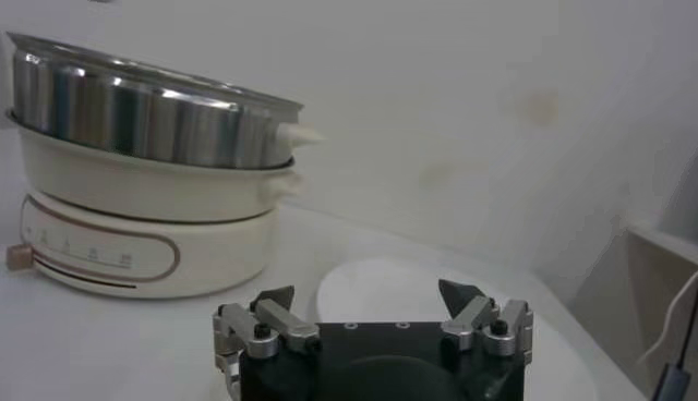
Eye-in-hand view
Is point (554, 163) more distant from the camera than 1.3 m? No.
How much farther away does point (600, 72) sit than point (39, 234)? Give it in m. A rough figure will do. 0.34
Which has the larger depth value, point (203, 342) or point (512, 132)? point (512, 132)
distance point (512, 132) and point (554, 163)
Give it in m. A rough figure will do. 0.11
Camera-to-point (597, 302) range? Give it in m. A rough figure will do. 0.76
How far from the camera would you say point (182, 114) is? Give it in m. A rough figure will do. 0.31
